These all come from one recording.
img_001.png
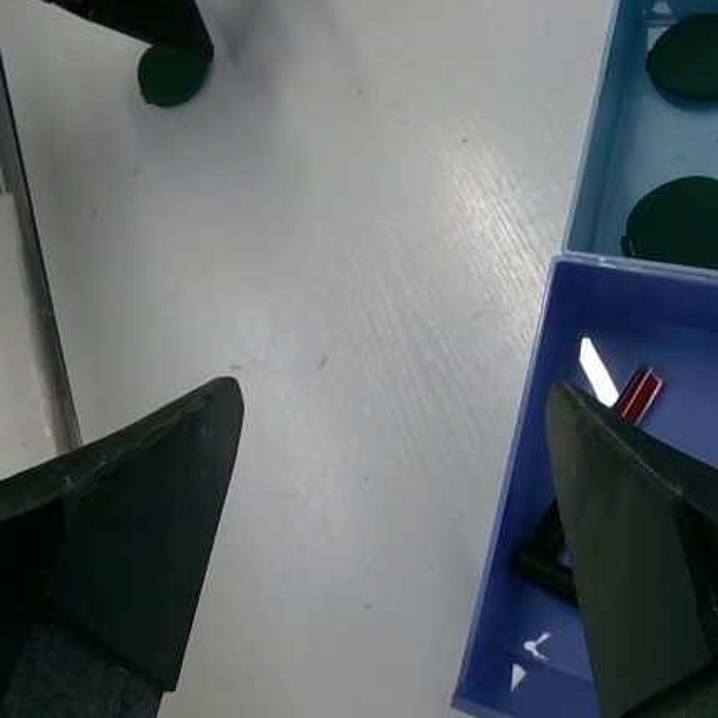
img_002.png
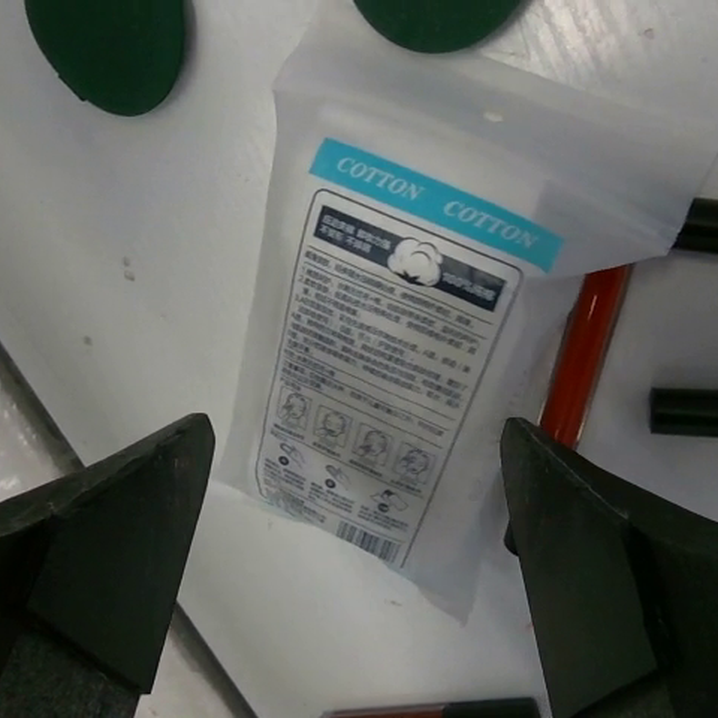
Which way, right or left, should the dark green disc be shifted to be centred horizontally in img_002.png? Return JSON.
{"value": "right"}
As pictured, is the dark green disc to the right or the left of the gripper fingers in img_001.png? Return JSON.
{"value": "left"}
